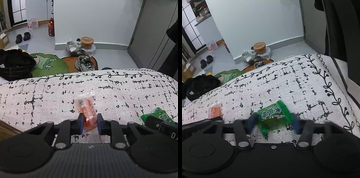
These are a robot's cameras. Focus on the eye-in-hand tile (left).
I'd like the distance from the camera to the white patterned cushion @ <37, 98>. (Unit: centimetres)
18cm

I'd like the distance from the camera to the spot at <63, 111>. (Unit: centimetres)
17cm

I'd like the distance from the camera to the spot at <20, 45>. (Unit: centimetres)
115cm

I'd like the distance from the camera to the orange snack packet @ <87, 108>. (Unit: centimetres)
15cm

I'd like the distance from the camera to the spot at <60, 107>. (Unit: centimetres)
18cm

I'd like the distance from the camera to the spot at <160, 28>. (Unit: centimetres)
62cm

